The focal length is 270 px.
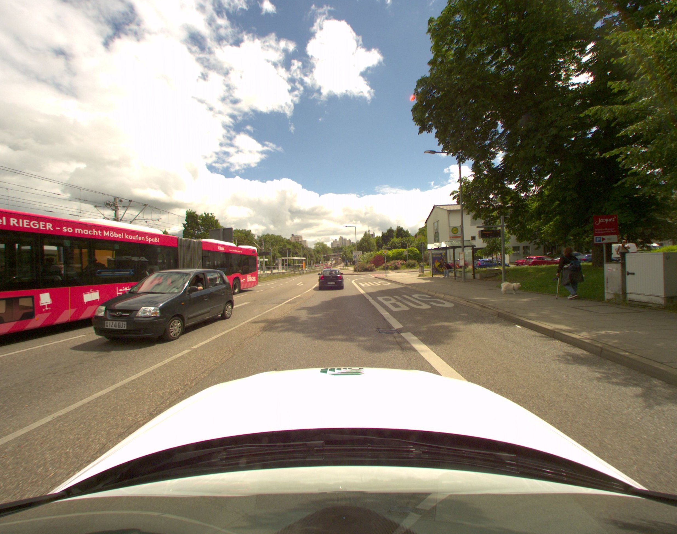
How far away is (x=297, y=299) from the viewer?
41.1ft

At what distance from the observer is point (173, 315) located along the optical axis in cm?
560

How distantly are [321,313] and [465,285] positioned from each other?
8.75 metres

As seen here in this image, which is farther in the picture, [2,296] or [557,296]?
[557,296]

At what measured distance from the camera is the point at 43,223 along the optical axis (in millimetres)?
6124

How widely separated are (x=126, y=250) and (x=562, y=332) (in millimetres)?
14052

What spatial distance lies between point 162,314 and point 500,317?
7.92 m

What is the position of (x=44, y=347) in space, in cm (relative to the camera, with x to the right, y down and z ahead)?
(-603, 163, 545)

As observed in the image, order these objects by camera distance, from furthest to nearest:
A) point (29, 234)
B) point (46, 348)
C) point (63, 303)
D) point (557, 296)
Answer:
point (557, 296) → point (63, 303) → point (29, 234) → point (46, 348)

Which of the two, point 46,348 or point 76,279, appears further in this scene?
point 76,279

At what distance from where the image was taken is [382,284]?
1982cm

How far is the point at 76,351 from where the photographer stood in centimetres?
517

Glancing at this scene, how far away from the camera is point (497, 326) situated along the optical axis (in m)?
6.00

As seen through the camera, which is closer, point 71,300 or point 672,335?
point 672,335

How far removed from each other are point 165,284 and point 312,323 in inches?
162

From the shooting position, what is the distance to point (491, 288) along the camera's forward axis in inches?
478

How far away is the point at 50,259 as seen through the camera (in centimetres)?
815

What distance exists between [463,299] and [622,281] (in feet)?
12.9

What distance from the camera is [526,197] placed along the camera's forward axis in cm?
1937

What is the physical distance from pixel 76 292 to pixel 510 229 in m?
23.2

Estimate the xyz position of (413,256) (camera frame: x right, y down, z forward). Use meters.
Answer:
(15.55, -2.04, 55.12)

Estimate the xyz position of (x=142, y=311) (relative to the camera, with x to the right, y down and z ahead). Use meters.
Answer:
(-3.90, 0.87, 5.29)

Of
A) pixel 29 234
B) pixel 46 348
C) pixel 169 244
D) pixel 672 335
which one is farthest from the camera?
pixel 169 244
